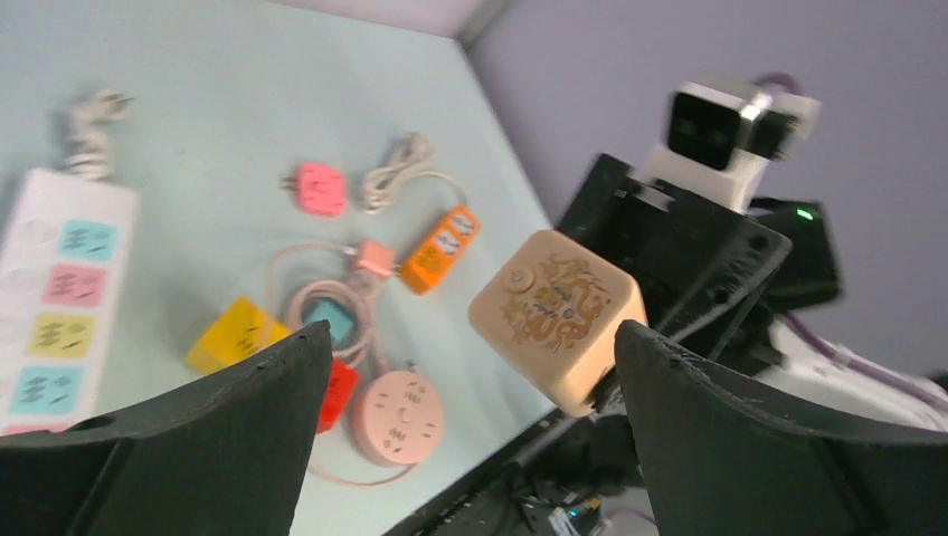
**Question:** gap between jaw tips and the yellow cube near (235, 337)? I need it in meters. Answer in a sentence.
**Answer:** From the end effector fingertips to the yellow cube near (235, 337) it is 0.343 m.

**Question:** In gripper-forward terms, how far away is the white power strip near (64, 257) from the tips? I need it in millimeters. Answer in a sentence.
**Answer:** For the fingertips to be even with the white power strip near (64, 257), the arm must advance 175 mm.

